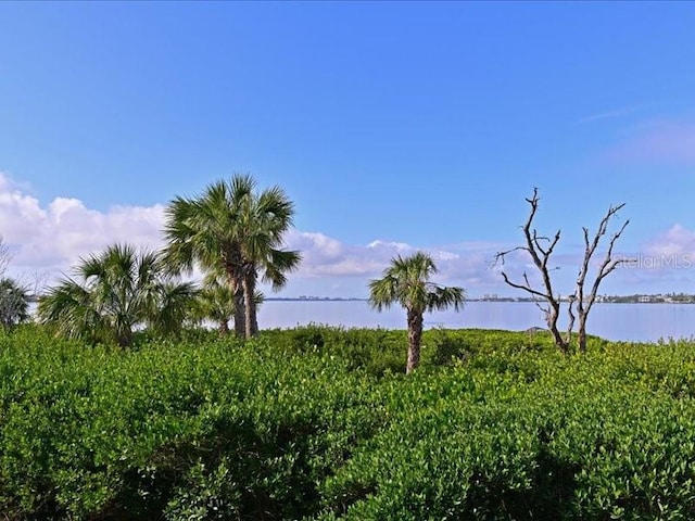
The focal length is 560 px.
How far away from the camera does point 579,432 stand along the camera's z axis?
2.77 meters

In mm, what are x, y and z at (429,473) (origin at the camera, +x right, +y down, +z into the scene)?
(354, 921, 2436)

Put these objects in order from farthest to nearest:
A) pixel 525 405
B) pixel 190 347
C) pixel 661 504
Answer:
pixel 190 347, pixel 525 405, pixel 661 504

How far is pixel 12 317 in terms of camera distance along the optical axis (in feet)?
74.2

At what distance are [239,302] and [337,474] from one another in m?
12.6

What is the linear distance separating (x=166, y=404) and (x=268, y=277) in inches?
479

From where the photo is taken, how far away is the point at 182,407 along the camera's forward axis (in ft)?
11.6

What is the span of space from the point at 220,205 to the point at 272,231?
147 centimetres

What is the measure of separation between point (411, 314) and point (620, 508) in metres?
11.8

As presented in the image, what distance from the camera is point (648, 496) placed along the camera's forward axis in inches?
96.5

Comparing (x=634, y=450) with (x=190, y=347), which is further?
(x=190, y=347)

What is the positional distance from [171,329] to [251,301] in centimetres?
352

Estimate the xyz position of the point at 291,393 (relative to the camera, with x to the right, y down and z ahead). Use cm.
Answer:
(-35, 84, 355)

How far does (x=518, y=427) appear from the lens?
2840 millimetres

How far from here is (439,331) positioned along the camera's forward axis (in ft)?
63.5

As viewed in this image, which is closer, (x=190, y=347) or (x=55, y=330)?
(x=190, y=347)

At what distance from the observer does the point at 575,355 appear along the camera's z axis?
649 cm

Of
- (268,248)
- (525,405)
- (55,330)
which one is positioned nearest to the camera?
(525,405)

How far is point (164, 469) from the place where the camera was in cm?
331

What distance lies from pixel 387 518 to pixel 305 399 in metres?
1.23

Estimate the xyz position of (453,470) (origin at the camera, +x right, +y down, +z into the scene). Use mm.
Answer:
(460, 913, 2453)

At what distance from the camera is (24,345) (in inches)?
275

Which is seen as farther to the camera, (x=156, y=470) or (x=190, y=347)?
(x=190, y=347)
